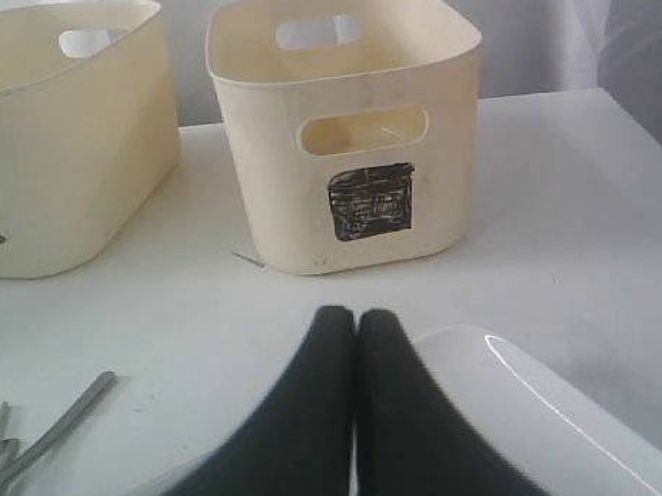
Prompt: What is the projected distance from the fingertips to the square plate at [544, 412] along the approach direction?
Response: Looks like 18.6 centimeters.

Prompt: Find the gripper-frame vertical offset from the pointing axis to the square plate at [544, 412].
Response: It's 16.6 centimeters down.

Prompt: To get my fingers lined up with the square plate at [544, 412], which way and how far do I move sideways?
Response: 9.6 centimeters to the right or so.

